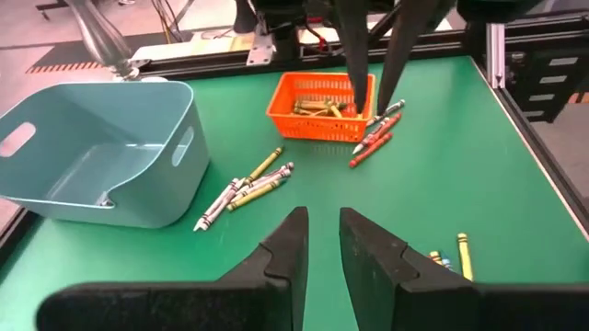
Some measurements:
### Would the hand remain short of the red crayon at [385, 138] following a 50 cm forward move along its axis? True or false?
False

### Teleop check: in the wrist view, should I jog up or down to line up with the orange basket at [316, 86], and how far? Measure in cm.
Roughly 1.2 cm up.

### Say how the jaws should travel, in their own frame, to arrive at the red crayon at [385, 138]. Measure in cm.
Shift 12.0 cm right, 5.5 cm down and 34.0 cm forward.

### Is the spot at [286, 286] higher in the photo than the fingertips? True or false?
False.

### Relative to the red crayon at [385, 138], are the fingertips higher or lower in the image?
In the image, the fingertips appear lower than the red crayon at [385, 138].

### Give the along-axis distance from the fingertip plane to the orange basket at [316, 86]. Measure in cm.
43.0 cm forward.

